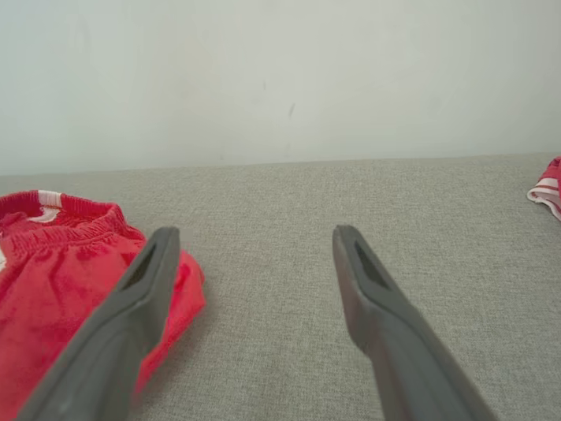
pixel column 545, row 378 or pixel column 98, row 176 in front - pixel column 545, row 378
pixel column 442, row 66 depth beyond pixel column 426, row 170 - 89 millimeters
depth separation pixel column 86, row 364 to pixel column 148, row 175 - 342 millimeters
estimated depth of pixel column 254, row 133 - 524 millimeters
